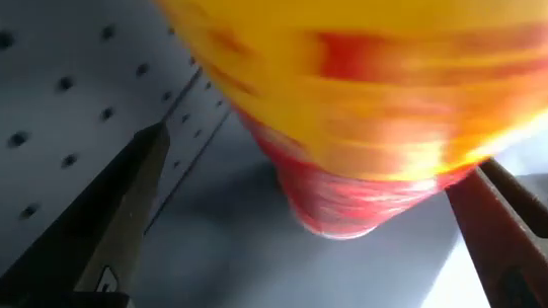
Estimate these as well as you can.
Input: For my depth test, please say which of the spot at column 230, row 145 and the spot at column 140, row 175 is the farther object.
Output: spot at column 230, row 145
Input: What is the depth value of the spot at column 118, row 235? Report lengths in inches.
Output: 3
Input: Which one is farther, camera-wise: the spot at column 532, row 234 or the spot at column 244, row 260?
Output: spot at column 244, row 260
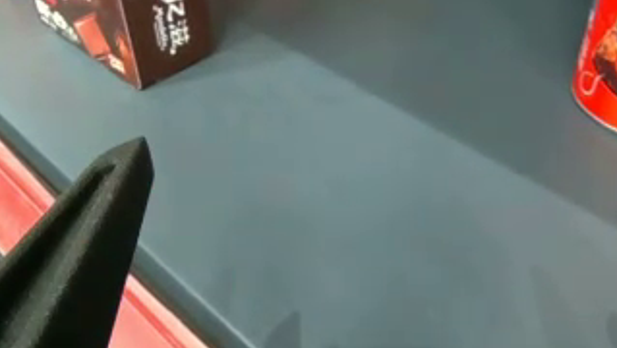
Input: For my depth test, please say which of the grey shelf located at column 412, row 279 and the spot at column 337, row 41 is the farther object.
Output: spot at column 337, row 41
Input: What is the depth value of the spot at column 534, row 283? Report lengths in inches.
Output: 9
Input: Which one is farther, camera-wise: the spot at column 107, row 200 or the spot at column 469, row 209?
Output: spot at column 469, row 209
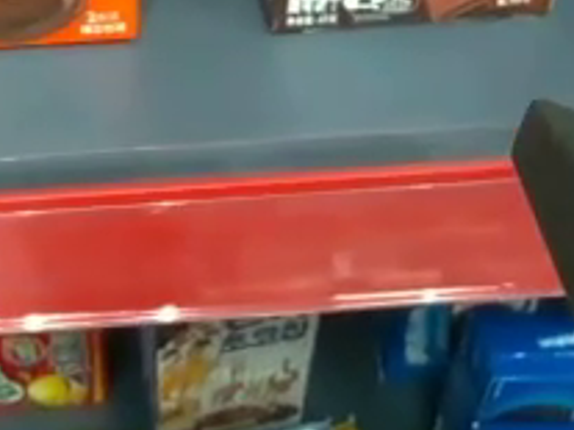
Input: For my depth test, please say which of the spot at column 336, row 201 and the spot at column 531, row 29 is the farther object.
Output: spot at column 531, row 29
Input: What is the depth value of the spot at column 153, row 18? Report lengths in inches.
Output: 11
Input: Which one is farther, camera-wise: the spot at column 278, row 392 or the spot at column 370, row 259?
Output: spot at column 278, row 392
